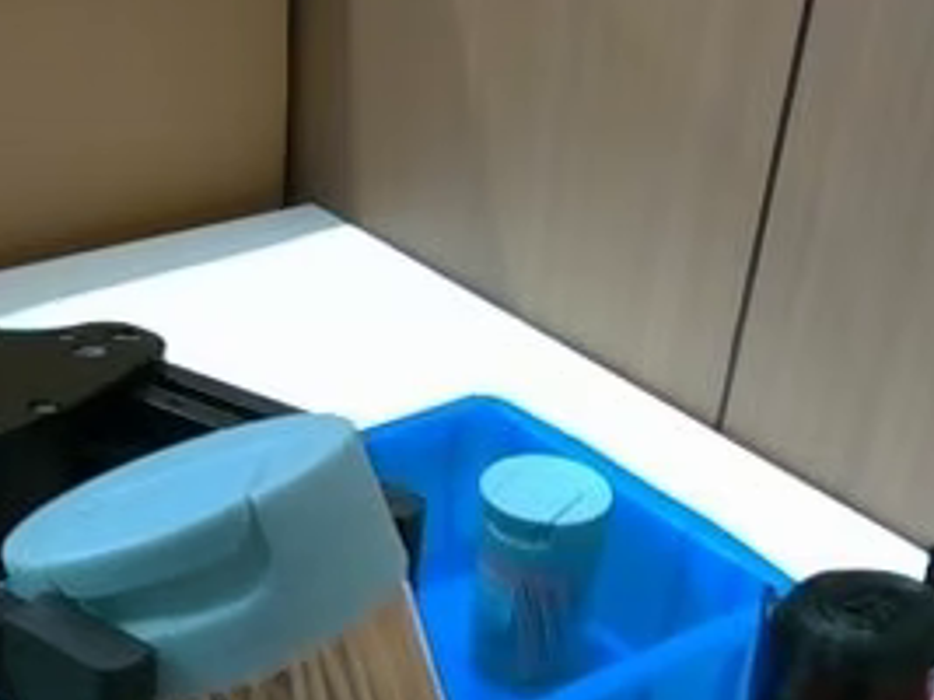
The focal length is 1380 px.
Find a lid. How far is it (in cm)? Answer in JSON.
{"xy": [236, 544], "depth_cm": 15.8}
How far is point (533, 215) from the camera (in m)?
0.78
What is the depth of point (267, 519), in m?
0.16
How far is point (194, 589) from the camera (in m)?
0.16
